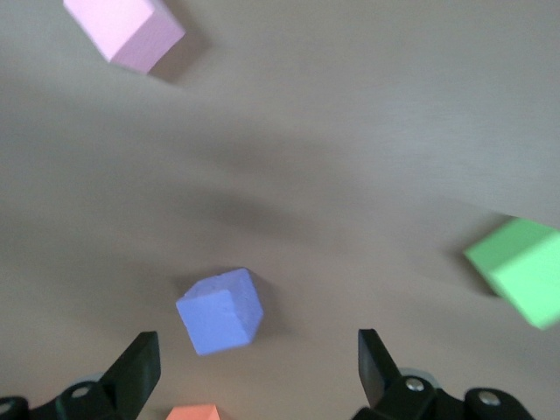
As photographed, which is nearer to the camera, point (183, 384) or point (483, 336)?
point (483, 336)

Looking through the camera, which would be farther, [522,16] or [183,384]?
[183,384]

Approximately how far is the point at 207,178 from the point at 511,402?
0.31m

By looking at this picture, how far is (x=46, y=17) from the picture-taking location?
350 millimetres

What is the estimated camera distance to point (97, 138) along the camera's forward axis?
14.53 inches

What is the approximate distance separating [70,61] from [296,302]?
0.35m

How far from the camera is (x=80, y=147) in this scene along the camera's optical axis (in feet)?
1.23

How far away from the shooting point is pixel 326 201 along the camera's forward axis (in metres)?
0.34

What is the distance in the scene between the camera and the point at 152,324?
0.41 metres

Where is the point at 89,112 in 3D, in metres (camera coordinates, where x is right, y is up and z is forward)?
(-0.209, 0.107, 0.364)

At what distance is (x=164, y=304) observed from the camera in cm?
40.0

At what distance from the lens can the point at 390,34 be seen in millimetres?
302

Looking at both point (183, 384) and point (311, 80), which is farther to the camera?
point (183, 384)

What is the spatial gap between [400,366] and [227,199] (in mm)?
261

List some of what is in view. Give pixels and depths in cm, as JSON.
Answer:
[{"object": "green block", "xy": [518, 269], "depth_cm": 27.1}, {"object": "purple block", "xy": [220, 311], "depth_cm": 31.9}]

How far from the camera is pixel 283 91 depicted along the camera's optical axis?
328mm

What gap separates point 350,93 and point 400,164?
8.3 cm

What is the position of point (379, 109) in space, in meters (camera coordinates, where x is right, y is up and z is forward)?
(0.091, 0.095, 0.317)
